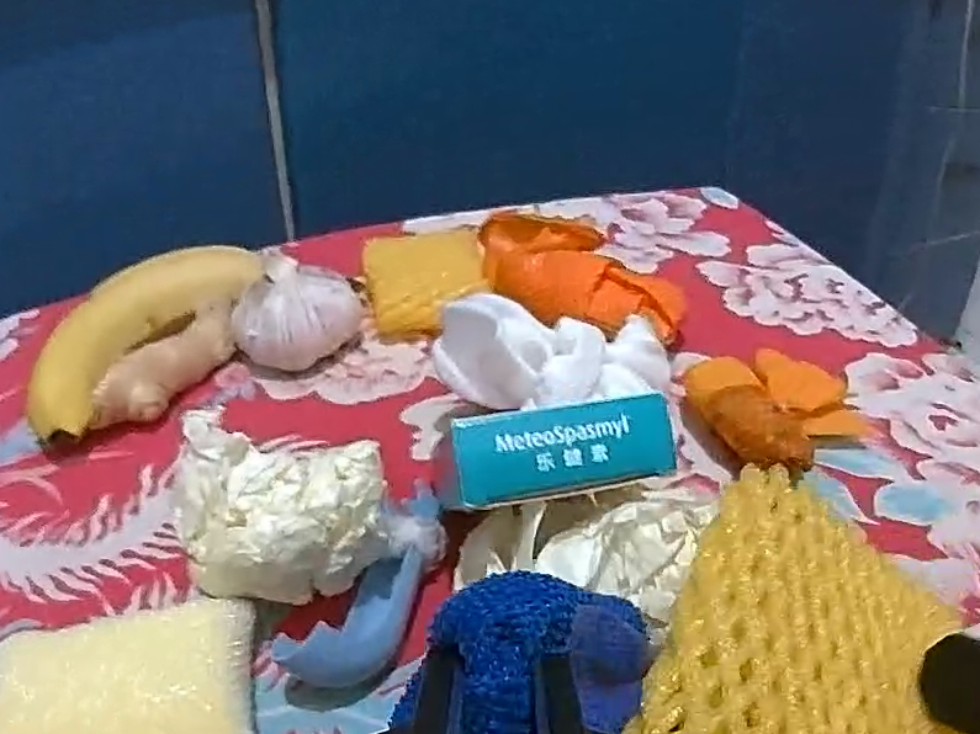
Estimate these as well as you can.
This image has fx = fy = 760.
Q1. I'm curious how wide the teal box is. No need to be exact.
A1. 2 centimeters

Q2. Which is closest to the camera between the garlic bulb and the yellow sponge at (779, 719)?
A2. the yellow sponge

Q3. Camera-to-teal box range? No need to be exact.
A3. 16 centimeters

